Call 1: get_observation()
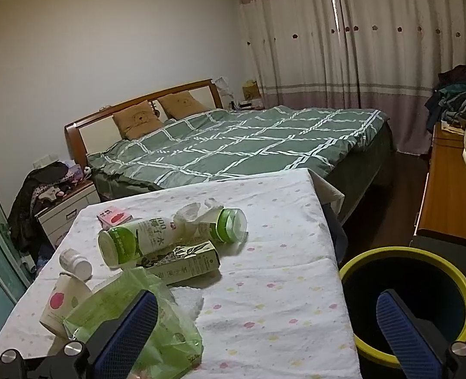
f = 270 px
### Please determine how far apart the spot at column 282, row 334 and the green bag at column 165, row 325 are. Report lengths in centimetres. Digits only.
12.9

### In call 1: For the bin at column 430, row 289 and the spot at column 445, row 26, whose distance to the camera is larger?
spot at column 445, row 26

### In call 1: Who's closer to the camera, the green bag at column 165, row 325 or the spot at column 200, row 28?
green bag at column 165, row 325

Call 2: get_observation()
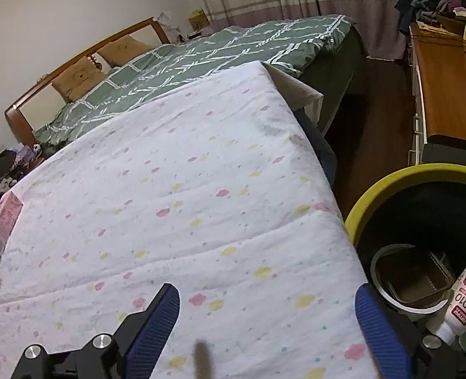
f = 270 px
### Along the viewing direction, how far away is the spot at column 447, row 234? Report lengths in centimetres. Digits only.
22.2

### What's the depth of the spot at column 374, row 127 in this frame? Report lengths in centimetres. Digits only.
149.1

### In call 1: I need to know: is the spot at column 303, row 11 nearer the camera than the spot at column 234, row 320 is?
No

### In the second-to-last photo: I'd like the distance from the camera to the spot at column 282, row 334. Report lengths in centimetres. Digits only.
25.6

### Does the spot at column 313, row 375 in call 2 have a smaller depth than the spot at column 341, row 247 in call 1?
Yes

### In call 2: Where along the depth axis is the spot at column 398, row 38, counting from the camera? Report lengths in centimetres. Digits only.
193.5

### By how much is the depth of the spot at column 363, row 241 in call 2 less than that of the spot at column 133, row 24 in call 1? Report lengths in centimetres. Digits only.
222.6

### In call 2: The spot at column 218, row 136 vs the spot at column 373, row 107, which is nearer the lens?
spot at column 218, row 136

